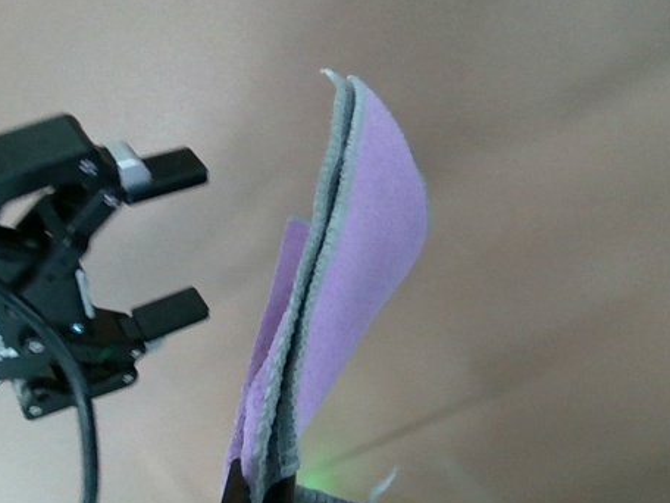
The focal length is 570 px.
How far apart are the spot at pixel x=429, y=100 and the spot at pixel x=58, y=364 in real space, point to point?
35.0 cm.
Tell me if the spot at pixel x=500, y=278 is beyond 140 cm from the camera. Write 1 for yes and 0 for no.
0
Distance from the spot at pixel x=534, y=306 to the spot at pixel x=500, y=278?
4.5 cm.
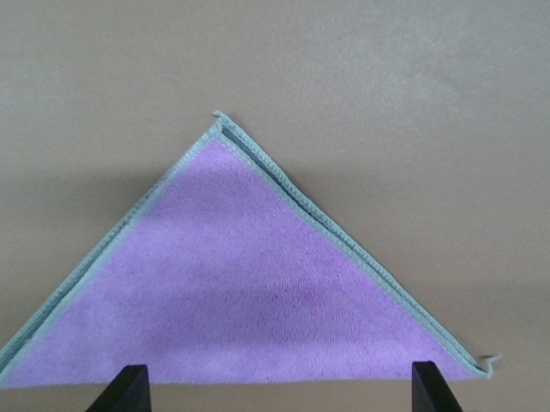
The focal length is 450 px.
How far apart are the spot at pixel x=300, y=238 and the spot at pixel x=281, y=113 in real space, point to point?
7.6 cm.
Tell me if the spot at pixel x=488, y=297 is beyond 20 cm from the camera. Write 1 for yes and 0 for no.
1
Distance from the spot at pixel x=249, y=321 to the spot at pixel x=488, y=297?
15.2 cm.
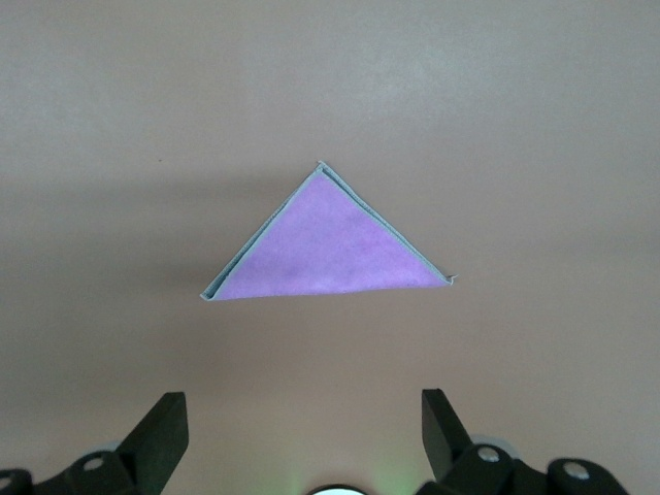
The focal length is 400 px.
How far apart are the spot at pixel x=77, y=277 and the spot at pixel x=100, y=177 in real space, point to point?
14.2 cm.
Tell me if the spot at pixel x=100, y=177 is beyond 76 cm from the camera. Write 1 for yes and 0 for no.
0
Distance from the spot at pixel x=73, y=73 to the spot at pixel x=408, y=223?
42.9 cm.
